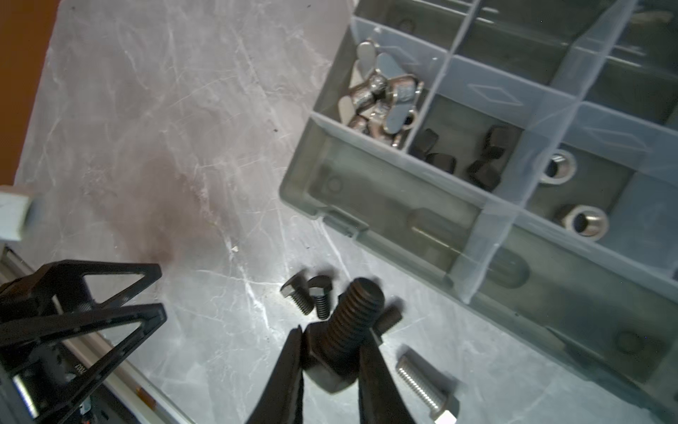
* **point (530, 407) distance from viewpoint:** 19cm
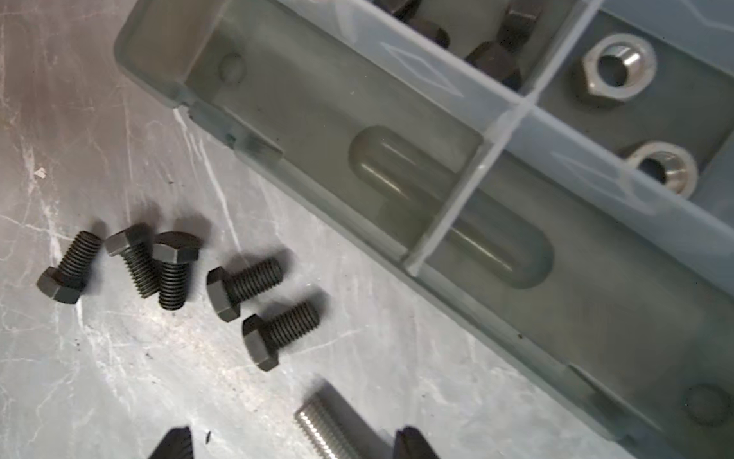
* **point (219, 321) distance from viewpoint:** 21cm
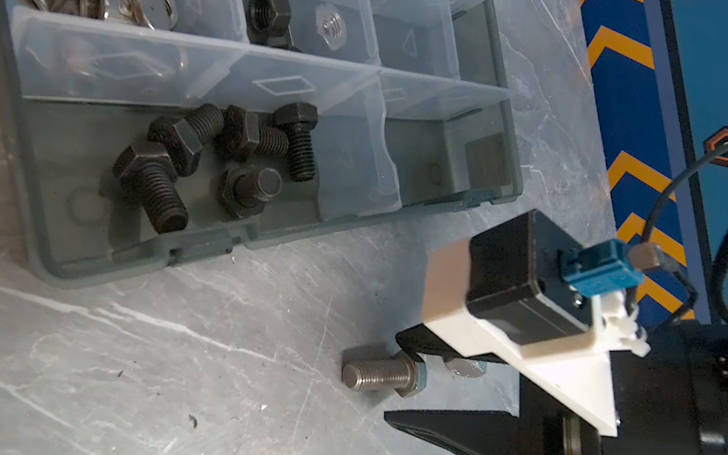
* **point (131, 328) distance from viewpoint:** 17cm
